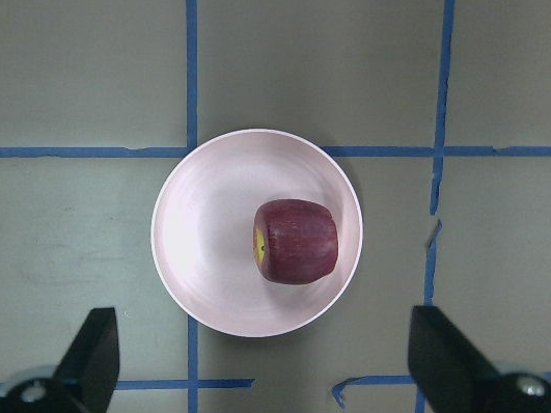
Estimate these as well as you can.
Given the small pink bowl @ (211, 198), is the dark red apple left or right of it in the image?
right
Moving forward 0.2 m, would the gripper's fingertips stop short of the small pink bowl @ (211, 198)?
Yes
